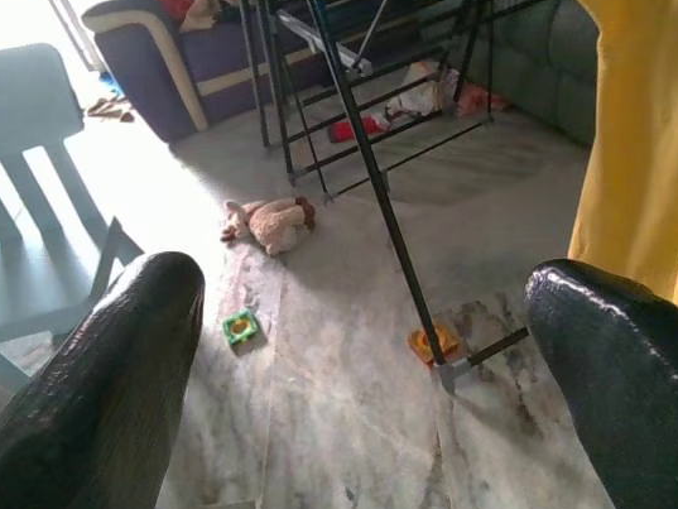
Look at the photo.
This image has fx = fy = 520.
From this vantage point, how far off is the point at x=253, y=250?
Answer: approximately 52.2 inches
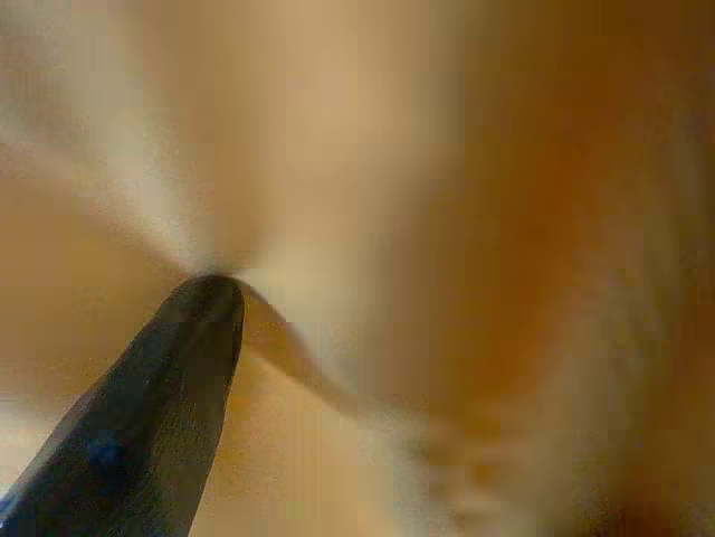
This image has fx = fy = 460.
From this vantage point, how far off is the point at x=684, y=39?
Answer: approximately 2.8 inches
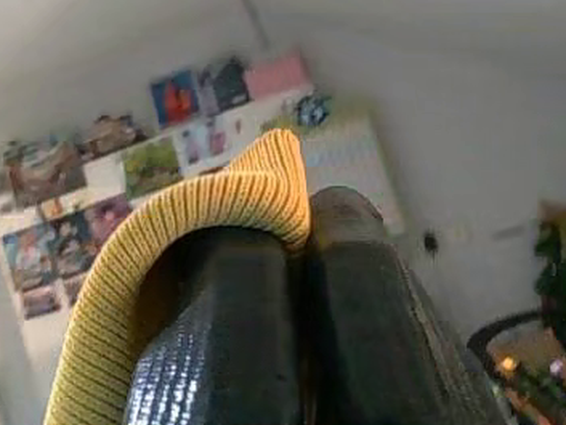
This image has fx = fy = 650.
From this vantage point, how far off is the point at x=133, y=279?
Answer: approximately 2.8 inches
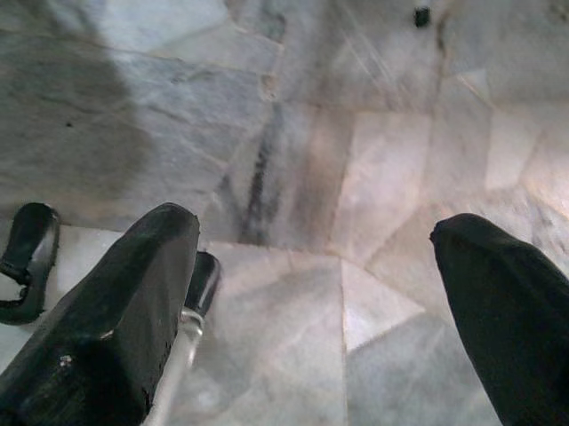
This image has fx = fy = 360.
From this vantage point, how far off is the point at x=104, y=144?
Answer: approximately 24.3 inches
